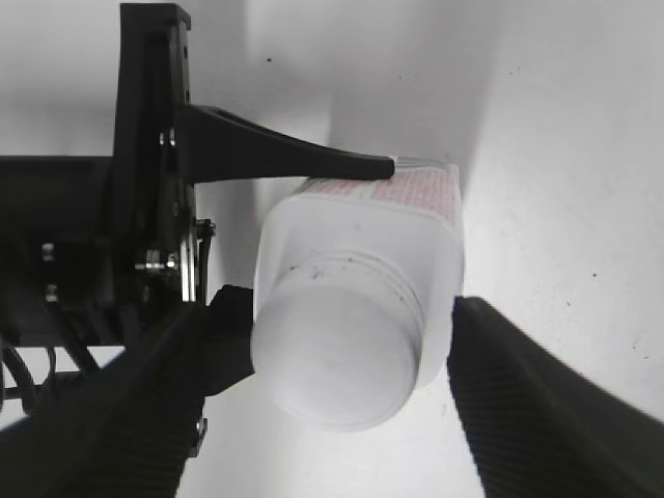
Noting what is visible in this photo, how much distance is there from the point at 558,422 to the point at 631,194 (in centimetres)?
16.0

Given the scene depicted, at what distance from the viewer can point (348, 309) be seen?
0.10m

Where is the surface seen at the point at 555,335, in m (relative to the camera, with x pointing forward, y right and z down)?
(0.225, 0.097, 0.046)

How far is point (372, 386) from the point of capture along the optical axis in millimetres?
100

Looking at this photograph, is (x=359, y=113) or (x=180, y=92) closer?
(x=180, y=92)

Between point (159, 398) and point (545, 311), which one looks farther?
point (545, 311)

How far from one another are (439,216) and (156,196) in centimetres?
8.0

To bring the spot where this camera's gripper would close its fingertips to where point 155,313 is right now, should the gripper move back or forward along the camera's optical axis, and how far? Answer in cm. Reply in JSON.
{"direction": "forward", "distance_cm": 3.0}

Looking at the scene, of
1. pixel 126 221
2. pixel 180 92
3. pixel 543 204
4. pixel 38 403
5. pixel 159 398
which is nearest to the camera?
pixel 159 398

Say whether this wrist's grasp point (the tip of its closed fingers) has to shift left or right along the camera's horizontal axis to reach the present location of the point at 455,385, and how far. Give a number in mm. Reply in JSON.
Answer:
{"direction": "right", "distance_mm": 29}

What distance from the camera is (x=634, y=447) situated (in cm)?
6.4

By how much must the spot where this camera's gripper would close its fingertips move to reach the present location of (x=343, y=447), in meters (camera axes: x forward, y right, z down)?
(0.141, 0.006, 0.086)

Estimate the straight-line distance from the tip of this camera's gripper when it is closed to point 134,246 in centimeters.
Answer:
5.7

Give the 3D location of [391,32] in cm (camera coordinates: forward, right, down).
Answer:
(20.0, 2.2, -7.7)

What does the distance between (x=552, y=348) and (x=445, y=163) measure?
9.6 centimetres

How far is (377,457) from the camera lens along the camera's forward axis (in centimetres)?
26.4

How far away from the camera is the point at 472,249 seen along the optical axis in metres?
0.22

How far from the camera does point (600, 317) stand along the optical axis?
0.716 feet

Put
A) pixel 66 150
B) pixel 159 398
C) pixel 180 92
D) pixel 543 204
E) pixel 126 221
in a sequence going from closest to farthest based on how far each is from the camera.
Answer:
pixel 159 398
pixel 126 221
pixel 180 92
pixel 543 204
pixel 66 150

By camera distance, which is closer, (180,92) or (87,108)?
(180,92)

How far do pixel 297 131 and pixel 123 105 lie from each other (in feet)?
0.29

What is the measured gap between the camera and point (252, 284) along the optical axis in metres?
0.24

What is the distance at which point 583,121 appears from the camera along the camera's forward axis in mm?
197

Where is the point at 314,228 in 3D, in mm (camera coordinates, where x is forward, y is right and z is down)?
(117, -5, 0)

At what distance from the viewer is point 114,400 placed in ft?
0.26

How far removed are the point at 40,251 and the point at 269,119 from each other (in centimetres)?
11.6

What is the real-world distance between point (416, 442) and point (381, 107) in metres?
0.17
